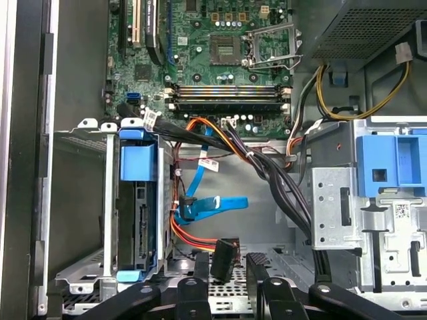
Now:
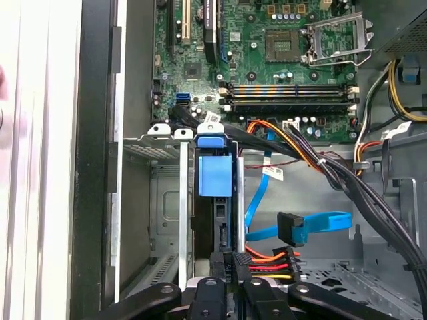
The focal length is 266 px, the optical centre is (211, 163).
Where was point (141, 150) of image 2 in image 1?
[84, 143]
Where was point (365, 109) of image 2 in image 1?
[298, 108]
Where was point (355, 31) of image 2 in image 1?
[289, 38]
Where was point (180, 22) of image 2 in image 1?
[131, 27]
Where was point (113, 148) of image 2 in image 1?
[44, 139]
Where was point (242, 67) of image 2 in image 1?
[189, 69]
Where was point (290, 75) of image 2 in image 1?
[231, 76]
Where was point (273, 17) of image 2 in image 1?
[217, 23]
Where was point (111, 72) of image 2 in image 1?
[42, 73]
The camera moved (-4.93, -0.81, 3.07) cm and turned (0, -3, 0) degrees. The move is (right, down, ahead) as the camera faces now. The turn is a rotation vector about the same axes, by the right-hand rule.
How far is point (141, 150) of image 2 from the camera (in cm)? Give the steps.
In image 1: (84, 143)
Lens distortion: small
Without the rotation = (84, 143) rotated by (0, 3, 0) degrees = (101, 143)
Shift in x = 101 − 141 = -40 px
Pixels from centre = 101 − 211 = -110 px
Depth = (focal length × move right − pixels from centre × move ahead) ÷ shift = (266 × (-4.93) − (-110) × 3.07) ÷ (-40) = (-1311.38 − (-337.7)) ÷ (-40) = -973.68 ÷ (-40) = 24.3 cm
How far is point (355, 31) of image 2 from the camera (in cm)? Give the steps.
In image 1: (289, 38)
Lens distortion: small
Without the rotation = (289, 38) rotated by (0, 3, 0) degrees = (304, 36)
Shift in x = 304 − 355 = -51 px
Pixels from centre = 304 − 211 = 93 px
Depth = (focal length × move right − pixels from centre × move ahead) ÷ shift = (266 × (-4.93) − 93 × 3.07) ÷ (-51) = (-1311.38 − 285.51) ÷ (-51) = -1596.89 ÷ (-51) = 31.3 cm
